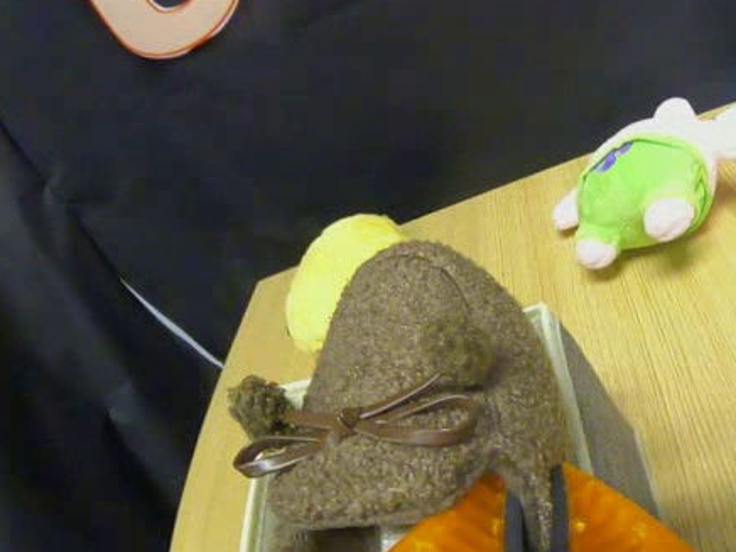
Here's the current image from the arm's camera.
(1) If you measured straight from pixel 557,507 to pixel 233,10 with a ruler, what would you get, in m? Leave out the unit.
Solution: 0.785
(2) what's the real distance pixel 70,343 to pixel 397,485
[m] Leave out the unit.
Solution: 0.935
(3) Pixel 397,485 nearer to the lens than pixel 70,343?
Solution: yes
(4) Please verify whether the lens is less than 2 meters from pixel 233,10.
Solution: yes
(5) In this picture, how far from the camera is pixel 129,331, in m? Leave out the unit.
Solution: 0.987
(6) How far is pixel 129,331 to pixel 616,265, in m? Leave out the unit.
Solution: 0.867
